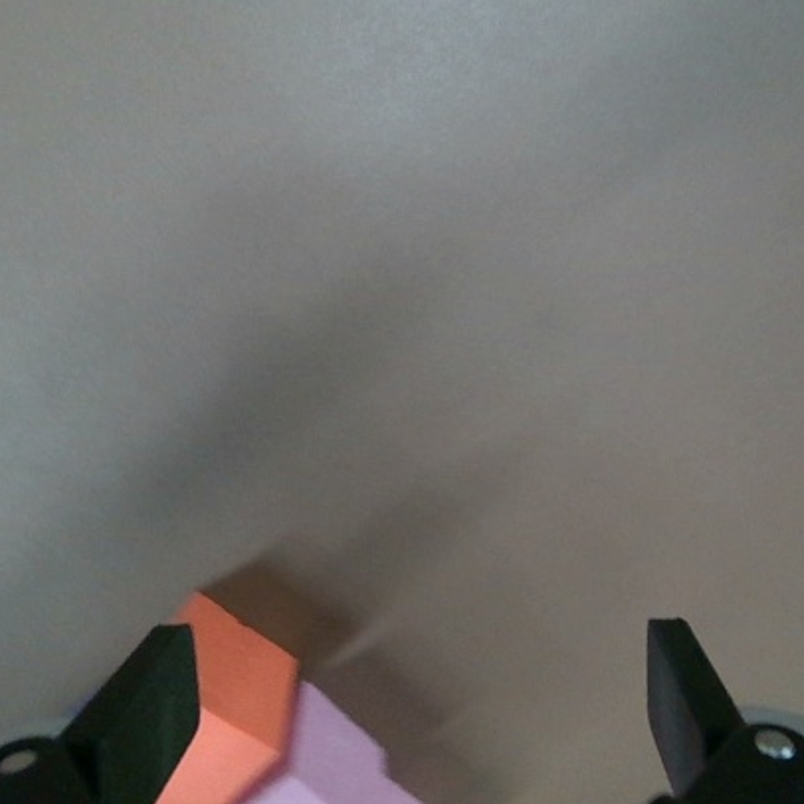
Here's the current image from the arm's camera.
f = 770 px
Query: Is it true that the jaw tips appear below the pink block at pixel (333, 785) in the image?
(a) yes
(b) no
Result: (b) no
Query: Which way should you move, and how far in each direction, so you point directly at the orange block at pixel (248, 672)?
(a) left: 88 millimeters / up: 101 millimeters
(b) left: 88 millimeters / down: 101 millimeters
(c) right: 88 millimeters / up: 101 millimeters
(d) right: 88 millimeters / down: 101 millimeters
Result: (b) left: 88 millimeters / down: 101 millimeters
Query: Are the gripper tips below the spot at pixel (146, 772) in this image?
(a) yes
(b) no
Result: (b) no
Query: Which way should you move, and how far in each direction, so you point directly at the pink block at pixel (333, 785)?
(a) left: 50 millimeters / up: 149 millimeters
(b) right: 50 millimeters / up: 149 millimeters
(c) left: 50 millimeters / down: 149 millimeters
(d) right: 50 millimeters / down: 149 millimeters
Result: (c) left: 50 millimeters / down: 149 millimeters
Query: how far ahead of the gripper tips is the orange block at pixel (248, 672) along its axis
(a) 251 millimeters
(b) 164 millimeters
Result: (b) 164 millimeters
